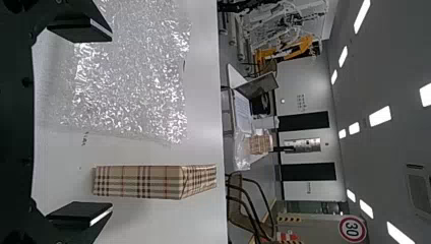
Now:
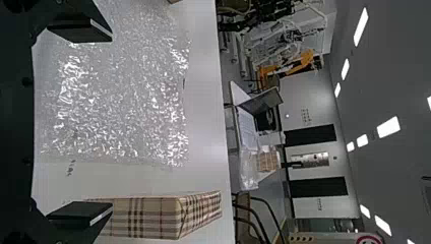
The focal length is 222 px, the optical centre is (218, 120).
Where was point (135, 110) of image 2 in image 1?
[140, 89]
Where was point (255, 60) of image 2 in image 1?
[253, 43]
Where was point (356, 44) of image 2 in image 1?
[356, 32]
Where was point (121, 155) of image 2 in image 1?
[127, 129]
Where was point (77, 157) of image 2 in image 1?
[90, 129]
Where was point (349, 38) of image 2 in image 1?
[349, 25]
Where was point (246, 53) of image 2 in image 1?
[245, 35]
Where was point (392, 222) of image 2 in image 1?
[375, 206]
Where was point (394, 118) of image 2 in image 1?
[387, 107]
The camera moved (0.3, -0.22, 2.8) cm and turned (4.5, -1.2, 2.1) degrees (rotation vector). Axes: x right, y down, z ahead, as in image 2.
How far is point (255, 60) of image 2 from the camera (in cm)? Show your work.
Match in image 1: (253, 43)
Lens distortion: small
With the camera's turn undone = (253, 43) rotated by (-4.5, 1.2, -2.1) degrees = (254, 61)
Shift in x = 254 - 255 = -1 px, too small to triangulate
Depth by eye: about 570.6 cm
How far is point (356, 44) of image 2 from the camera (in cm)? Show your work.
Match in image 1: (356, 32)
Lens distortion: small
With the camera's turn undone = (356, 32) rotated by (-4.5, 1.2, -2.1) degrees = (356, 46)
Shift in y = 46 - 44 = 2 px, too small to triangulate
Depth by eye: about 565.9 cm
